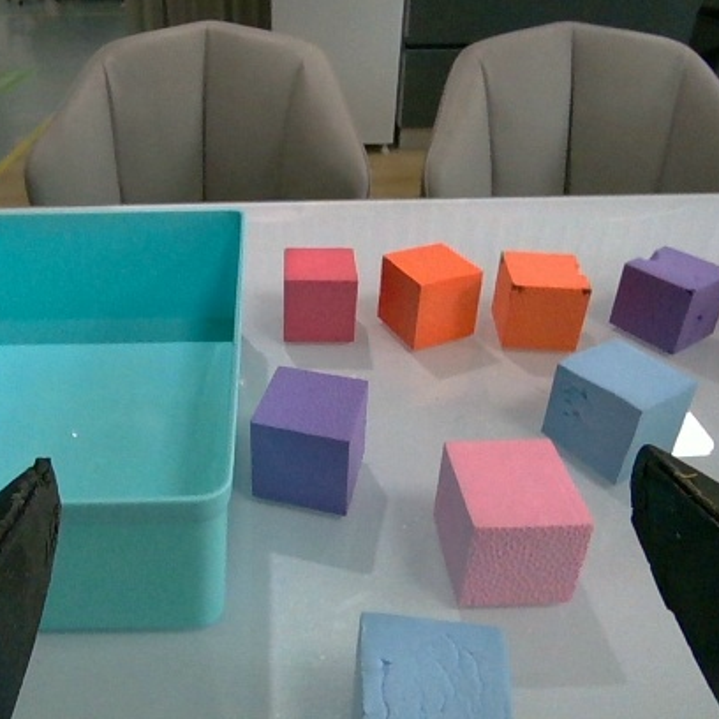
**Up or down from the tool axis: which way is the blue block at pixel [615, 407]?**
down

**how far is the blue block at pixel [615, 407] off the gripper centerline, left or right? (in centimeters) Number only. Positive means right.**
20.3

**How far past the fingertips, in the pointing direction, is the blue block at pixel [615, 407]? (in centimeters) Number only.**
25.5

